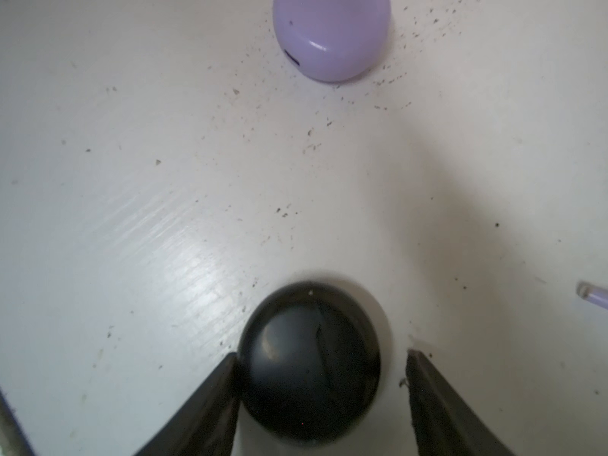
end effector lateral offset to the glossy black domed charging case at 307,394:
Left 0.5 cm.
